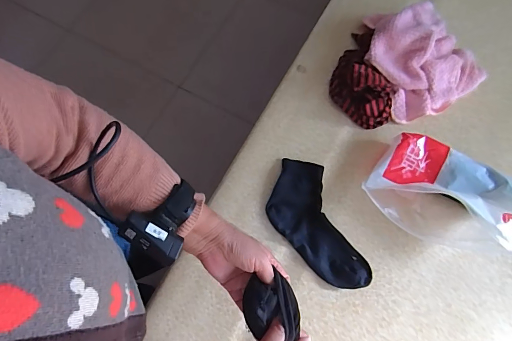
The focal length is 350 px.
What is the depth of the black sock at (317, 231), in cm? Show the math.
Edge pixels: (284, 158), (346, 289)
Physical size ≈ 24.9 cm
Size in pixels = √((346 - 284)² + (289 - 158)²) = 145 px
Distance from the camera = focal length · physical size / size in pixels = 350 · 24.9 / 145 = 60.1 cm
